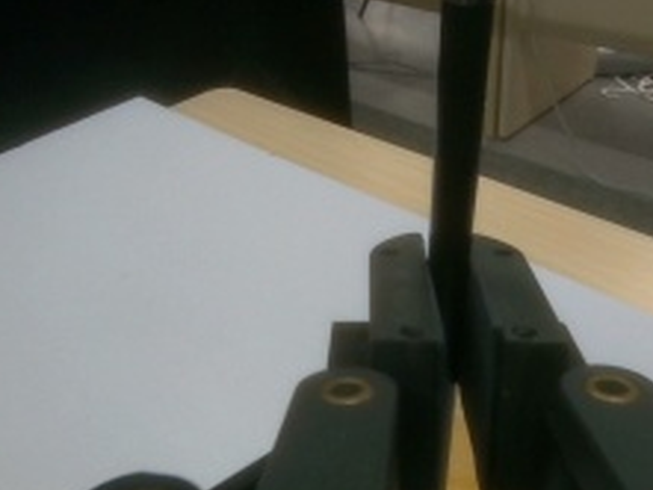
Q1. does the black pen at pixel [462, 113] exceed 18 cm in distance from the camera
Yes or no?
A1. no

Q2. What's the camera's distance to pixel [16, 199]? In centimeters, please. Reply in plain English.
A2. Pixel [16, 199] lies at roughly 50.4 cm from the camera.

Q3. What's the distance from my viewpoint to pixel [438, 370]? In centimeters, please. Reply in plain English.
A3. From the lens, pixel [438, 370] is about 7.8 cm away.

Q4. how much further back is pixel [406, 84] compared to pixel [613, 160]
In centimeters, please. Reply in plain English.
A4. The depth offset of pixel [406, 84] relative to pixel [613, 160] is 55.1 cm.

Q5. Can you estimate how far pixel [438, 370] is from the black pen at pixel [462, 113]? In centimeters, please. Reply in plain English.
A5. The 3D distance between the black pen at pixel [462, 113] and pixel [438, 370] comes to 3.3 cm.

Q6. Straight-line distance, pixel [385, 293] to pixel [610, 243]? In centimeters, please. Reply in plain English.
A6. Pixel [385, 293] and pixel [610, 243] sit about 38.0 cm from each other.

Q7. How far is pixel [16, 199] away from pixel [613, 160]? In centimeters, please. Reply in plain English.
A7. Taking depth into account, pixel [16, 199] and pixel [613, 160] are 152.9 cm apart.

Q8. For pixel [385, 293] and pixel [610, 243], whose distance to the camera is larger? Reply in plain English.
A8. When pixel [385, 293] and pixel [610, 243] are compared by camera distance, the farther is pixel [610, 243].

